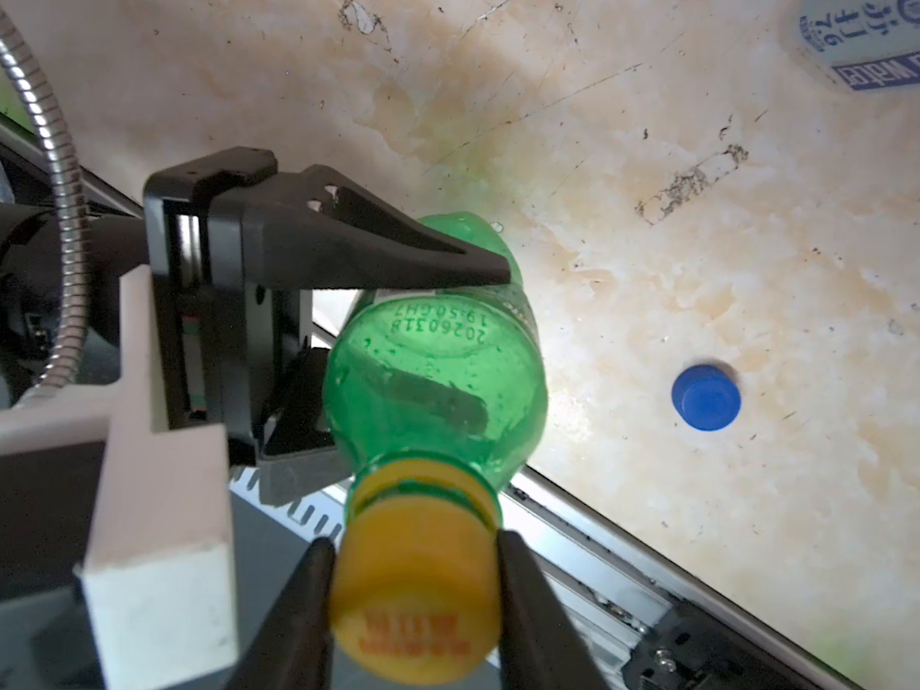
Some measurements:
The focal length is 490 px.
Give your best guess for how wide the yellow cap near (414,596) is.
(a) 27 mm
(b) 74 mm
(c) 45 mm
a
